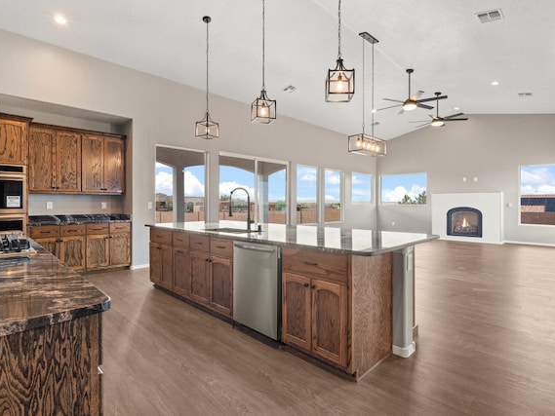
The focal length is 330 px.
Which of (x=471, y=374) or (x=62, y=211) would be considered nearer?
(x=471, y=374)

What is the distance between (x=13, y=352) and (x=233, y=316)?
7.46ft

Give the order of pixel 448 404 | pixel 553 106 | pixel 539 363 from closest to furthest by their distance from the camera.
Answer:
pixel 448 404 → pixel 539 363 → pixel 553 106

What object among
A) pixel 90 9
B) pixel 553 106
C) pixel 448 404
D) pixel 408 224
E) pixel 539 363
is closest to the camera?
pixel 448 404

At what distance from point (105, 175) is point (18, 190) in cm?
130

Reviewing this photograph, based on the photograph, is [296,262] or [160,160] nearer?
[296,262]

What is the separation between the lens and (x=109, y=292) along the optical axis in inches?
165

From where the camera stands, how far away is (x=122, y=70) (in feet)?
18.2

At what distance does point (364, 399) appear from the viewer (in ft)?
6.40

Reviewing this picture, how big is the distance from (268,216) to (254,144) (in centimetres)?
187

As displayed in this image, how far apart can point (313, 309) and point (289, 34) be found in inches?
172

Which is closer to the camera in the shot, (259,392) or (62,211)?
(259,392)

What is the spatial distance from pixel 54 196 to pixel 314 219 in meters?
6.43

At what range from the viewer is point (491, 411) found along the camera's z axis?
6.01 feet

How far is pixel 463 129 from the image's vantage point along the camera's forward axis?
10.1 metres

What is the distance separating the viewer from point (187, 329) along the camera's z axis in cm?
299

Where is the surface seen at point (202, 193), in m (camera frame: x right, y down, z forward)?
(-1.54, -0.30, 6.76)

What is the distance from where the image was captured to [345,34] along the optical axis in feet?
16.9

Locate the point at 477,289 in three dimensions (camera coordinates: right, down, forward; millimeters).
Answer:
(2651, 1086, 4367)

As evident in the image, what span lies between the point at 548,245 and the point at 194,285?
960 centimetres

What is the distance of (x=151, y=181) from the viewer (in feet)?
19.6

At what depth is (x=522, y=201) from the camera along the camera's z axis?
30.4ft

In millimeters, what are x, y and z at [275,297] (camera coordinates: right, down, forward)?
(-15, 714, 2615)
